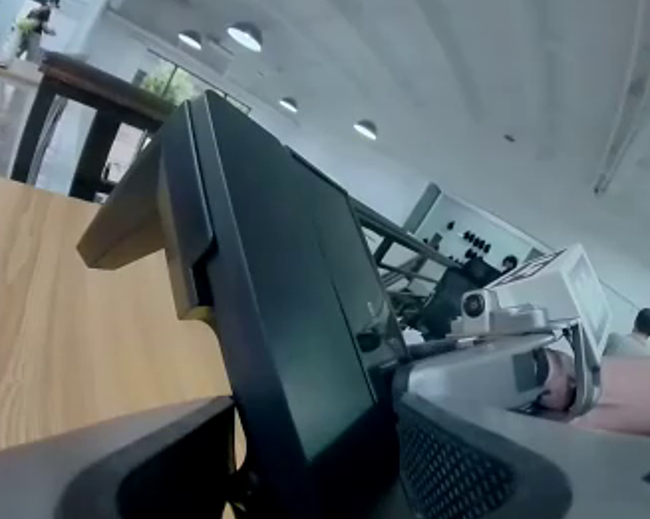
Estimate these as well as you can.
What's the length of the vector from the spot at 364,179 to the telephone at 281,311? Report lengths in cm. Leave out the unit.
679
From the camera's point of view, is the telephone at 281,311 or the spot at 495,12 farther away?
spot at 495,12
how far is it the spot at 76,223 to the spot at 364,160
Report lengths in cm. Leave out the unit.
655
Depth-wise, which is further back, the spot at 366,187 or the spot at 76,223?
spot at 366,187
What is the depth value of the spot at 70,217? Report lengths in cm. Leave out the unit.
45
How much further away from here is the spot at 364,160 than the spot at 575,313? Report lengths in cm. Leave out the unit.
633
